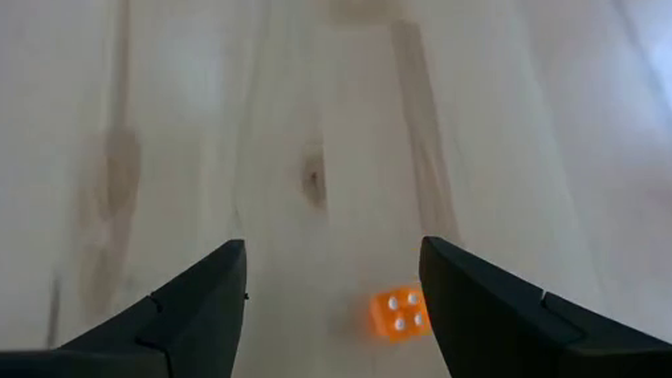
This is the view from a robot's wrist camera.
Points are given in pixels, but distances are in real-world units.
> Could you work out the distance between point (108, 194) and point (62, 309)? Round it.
They're about 4 cm apart.
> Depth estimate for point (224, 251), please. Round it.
Maybe 10 cm.
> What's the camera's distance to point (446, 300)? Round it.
About 10 cm from the camera.
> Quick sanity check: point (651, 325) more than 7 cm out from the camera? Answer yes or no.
Yes
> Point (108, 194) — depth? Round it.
Roughly 14 cm from the viewpoint.
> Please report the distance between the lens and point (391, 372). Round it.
Roughly 13 cm from the viewpoint.
